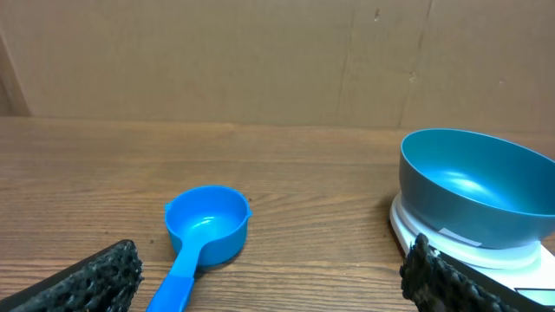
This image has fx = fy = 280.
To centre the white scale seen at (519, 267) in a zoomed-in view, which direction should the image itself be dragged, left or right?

left

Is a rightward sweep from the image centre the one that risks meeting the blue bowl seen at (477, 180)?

yes

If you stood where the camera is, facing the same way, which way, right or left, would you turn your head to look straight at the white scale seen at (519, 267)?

right

